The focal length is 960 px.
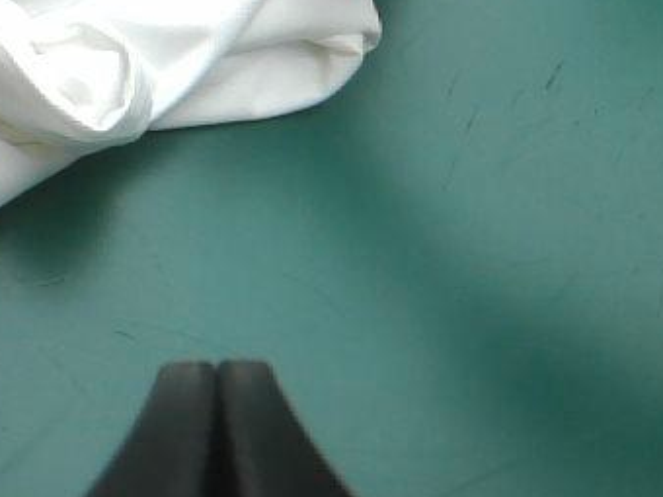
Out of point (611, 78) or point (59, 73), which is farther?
point (611, 78)

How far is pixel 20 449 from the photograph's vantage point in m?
0.329

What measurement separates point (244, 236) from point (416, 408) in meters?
0.094

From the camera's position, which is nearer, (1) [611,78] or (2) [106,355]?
(2) [106,355]

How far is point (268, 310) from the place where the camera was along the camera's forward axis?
0.380 meters

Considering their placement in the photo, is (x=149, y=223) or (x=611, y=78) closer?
(x=149, y=223)

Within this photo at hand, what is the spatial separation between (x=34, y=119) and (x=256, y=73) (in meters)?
0.120

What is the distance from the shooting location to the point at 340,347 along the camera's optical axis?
1.266 ft

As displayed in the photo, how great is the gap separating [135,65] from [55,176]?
0.200ft

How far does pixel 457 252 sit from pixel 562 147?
0.083m

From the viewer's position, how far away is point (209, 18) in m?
0.389

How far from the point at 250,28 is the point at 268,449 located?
0.331 metres

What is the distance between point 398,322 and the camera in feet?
1.309

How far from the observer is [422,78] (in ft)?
1.466

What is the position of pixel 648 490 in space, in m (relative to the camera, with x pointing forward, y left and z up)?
(0.414, -0.124, -0.095)

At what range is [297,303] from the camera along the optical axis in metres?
0.386

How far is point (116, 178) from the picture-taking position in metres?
0.376

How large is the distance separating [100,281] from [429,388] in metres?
0.137

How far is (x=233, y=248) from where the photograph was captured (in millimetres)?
384

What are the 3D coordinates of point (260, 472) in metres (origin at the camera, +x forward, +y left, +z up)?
(0.090, 0.007, -0.021)

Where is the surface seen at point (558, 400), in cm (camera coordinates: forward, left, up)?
(41.4, -9.1, -6.1)
